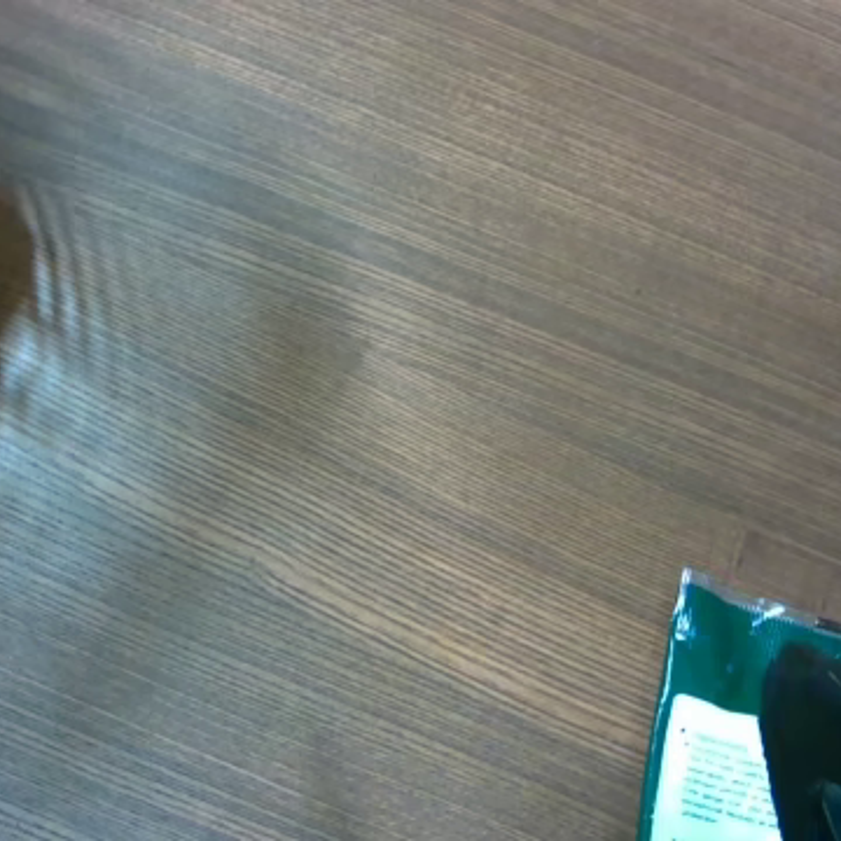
Is a right pan the correct fix for the green packet at (704, 802) being off-centre?
Answer: yes
Does the green packet at (704, 802) fall inside the left half of the frame?
Answer: no
